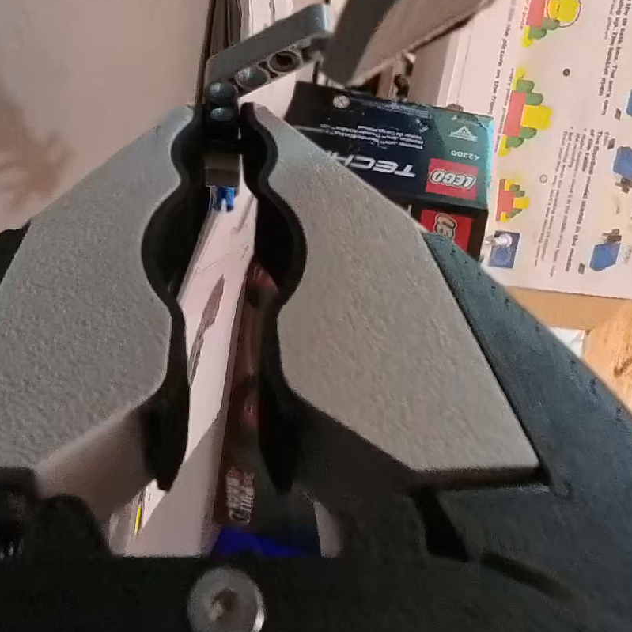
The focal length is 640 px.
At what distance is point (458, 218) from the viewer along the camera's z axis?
398 millimetres

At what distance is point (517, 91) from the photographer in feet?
1.66

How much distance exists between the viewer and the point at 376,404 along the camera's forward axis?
0.08 meters

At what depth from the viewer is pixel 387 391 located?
7.7cm

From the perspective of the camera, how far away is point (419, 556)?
0.213 ft

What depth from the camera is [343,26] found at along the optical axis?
89 millimetres

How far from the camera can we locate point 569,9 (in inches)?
19.44

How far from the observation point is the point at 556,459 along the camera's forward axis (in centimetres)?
7.4

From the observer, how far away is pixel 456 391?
0.257ft
